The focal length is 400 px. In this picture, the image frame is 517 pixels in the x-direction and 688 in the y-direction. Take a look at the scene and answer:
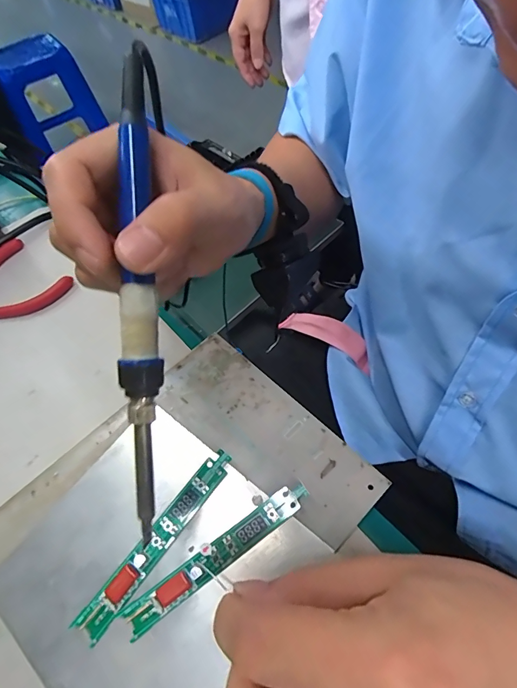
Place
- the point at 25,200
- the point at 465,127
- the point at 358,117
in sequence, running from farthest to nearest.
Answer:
the point at 25,200 → the point at 358,117 → the point at 465,127

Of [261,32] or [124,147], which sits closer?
[124,147]

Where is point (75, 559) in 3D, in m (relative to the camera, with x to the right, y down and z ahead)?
(-0.099, 0.117, 0.218)

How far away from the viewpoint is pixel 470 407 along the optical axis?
306mm

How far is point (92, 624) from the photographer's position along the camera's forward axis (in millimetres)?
199

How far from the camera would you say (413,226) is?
0.277 meters

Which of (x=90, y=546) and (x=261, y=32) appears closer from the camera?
(x=90, y=546)

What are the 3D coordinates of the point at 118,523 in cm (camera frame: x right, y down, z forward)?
(-7.8, 10.1, 22.5)

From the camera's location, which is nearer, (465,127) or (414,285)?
(465,127)

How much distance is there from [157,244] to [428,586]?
0.520 feet

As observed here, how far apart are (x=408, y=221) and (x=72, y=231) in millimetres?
220

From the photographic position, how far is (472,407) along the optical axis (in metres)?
0.305

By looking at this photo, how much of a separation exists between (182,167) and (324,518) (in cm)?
19.7

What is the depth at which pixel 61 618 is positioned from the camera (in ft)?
0.668

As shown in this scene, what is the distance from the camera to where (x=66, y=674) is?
19.0 cm

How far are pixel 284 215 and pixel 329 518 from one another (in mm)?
203

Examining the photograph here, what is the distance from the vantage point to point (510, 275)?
9.49 inches

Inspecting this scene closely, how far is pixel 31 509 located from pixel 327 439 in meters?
0.183

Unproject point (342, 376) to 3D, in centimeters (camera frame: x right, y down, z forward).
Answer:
(9.0, 3.5, 43.5)

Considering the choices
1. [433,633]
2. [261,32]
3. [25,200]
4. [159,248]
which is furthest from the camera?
[261,32]

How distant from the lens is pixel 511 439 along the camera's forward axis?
30.0cm

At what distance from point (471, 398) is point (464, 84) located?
0.207 meters

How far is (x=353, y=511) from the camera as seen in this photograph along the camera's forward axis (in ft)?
0.728
